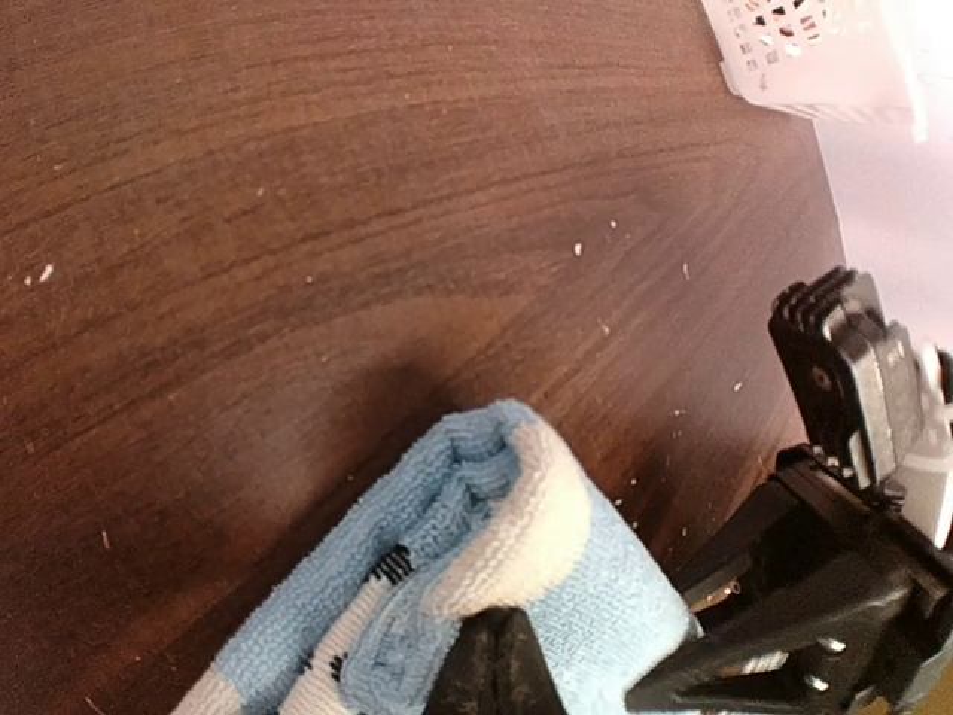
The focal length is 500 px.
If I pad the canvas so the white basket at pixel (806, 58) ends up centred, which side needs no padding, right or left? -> left
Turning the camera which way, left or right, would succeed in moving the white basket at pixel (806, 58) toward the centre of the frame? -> right
